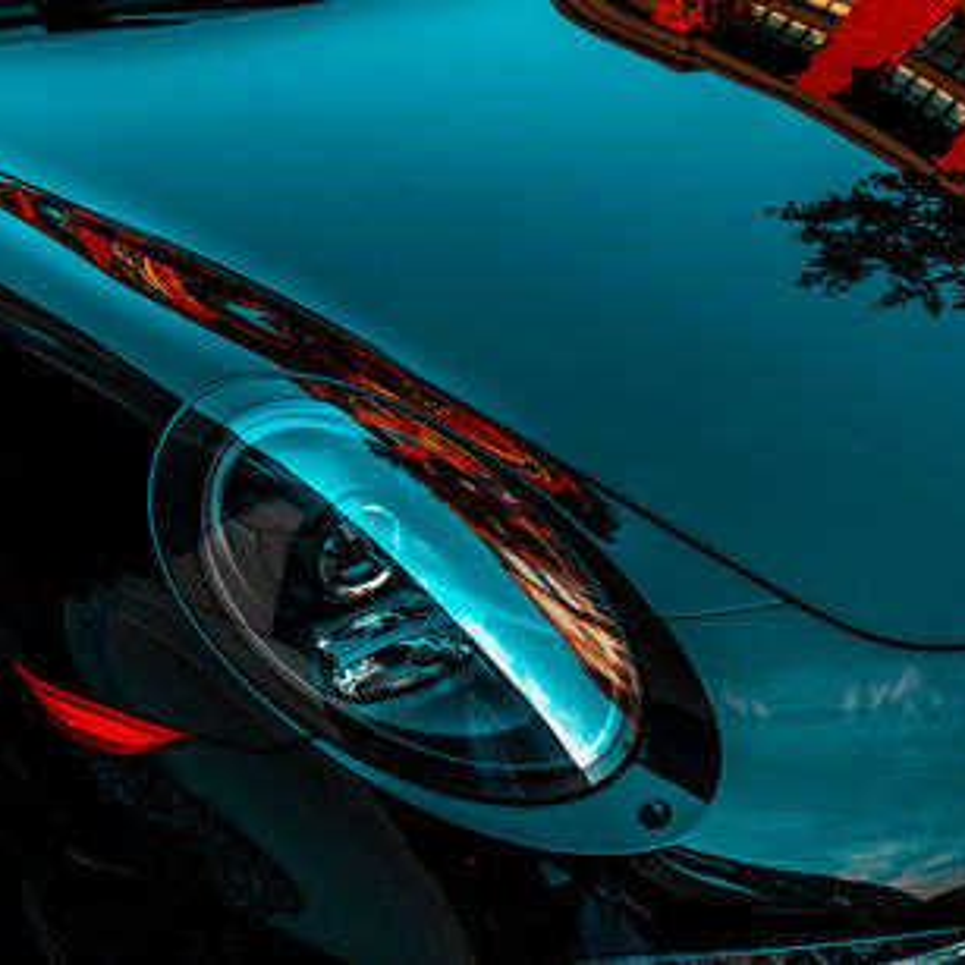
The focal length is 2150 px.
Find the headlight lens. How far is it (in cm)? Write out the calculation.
Position in the image: (394, 592)
Opposite edges: (174, 429), (620, 762)
Apparent span = √((620 - 174)² + (762 - 429)²) = 557 px
Physical span ≈ 31.0 cm
Distance from the camera = focal length × physical span / apparent span = 2150 × 31.0 / 557 = 119.7 cm
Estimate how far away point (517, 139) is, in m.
1.479
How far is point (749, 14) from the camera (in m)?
1.651
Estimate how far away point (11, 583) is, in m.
1.287
